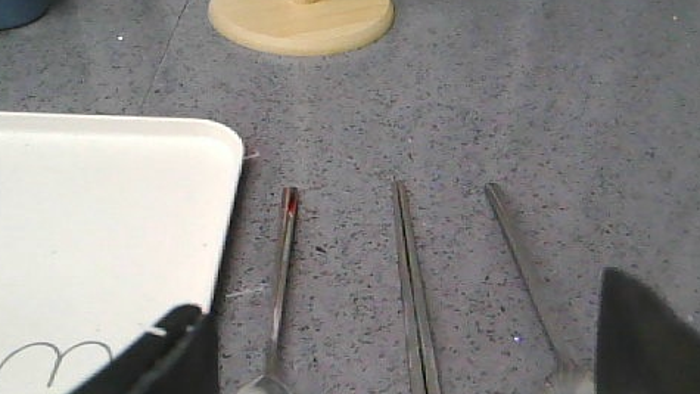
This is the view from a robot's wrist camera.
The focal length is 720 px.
Q: to reach the tray at (80, 227) do the jaws go right? Write 1 for yes and 0 for no.
A: 0
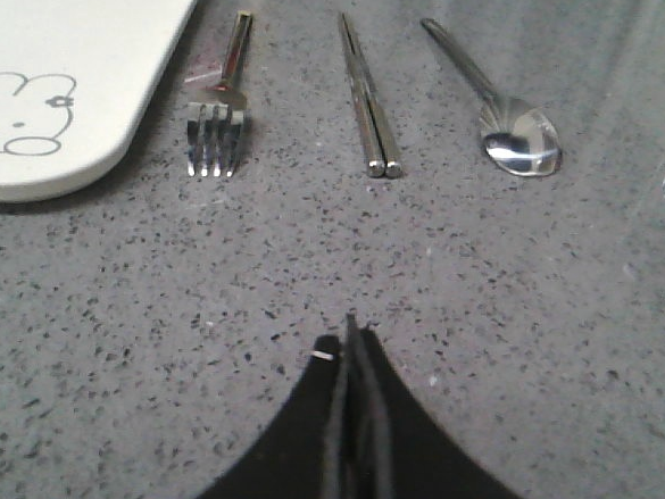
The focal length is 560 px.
Q: to reach the spoon at (520, 139) do the jaws go right? Write 1 for yes and 0 for no.
A: 1
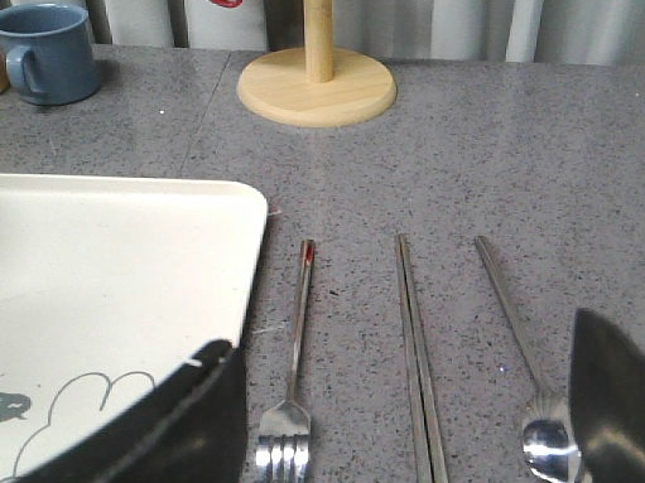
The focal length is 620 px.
Q: to reach the spoon at (550, 450) do the jaws go right? Write 1 for yes and 0 for no.
A: 1
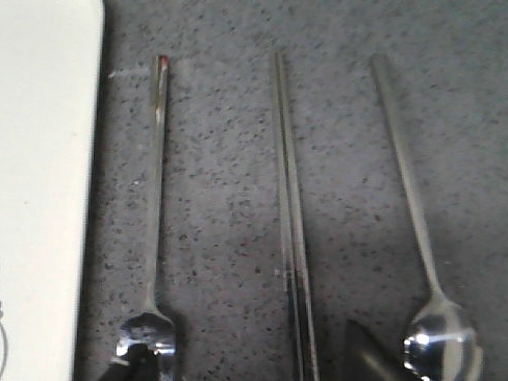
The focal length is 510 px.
Q: to reach the spoon at (441, 351) do the jaws go right? Write 1 for yes and 0 for no.
A: 1
